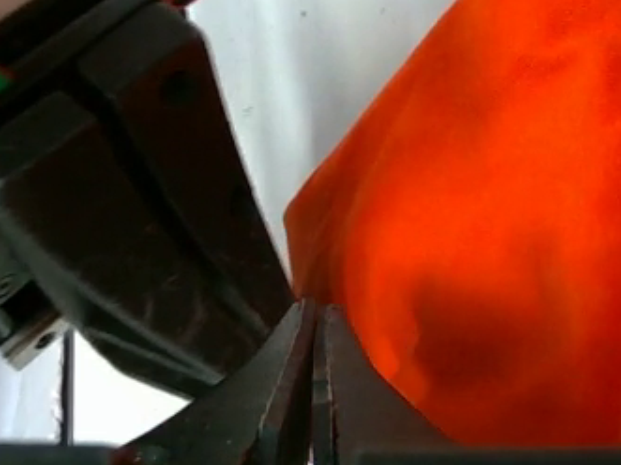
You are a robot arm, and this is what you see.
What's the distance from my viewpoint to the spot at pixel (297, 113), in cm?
25.5 cm
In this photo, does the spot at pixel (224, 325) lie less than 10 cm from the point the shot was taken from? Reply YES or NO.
NO
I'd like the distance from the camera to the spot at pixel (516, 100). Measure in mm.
154 mm
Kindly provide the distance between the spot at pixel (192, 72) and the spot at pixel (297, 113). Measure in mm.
114 mm
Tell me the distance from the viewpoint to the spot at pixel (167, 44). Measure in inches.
5.4 in
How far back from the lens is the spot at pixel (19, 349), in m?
0.197 m
